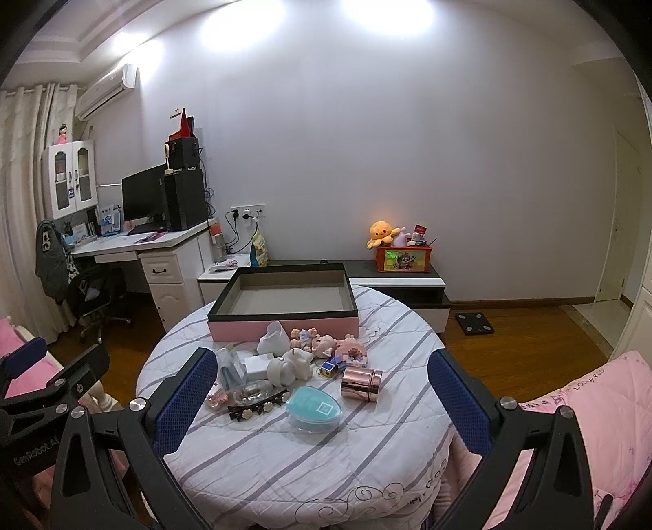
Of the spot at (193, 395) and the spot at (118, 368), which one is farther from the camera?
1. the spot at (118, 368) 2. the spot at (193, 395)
1
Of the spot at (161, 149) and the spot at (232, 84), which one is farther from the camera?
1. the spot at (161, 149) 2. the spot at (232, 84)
1
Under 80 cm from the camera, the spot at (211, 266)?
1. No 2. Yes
1
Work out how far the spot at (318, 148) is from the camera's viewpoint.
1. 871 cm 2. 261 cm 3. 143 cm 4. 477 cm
3
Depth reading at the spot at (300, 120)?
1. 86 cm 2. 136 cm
2
